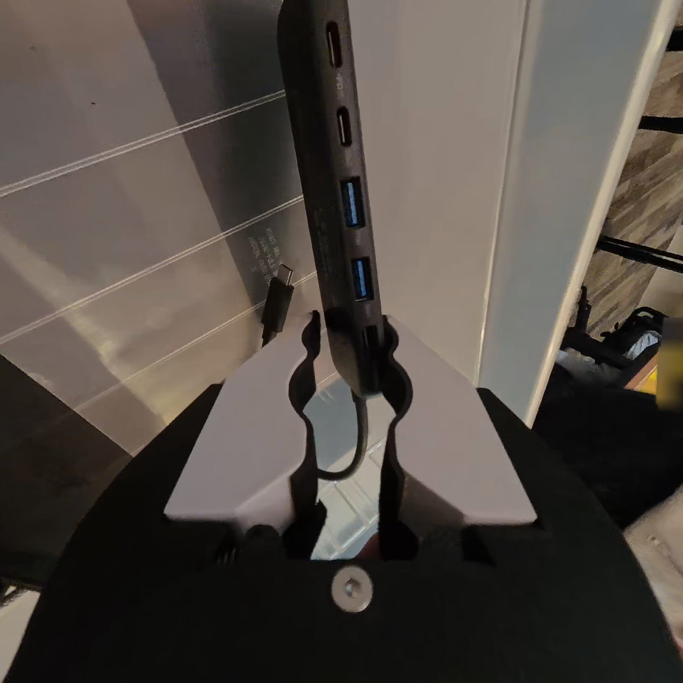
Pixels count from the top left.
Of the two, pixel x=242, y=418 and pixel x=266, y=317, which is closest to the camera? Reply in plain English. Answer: It's pixel x=242, y=418.
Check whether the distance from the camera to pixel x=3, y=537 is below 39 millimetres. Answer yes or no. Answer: No.
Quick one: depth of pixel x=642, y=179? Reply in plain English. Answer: Close to 2290 millimetres.
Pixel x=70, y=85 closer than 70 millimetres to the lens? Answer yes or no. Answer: No.
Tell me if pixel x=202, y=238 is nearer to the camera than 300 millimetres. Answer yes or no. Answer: Yes.
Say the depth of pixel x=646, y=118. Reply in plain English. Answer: 880 millimetres.
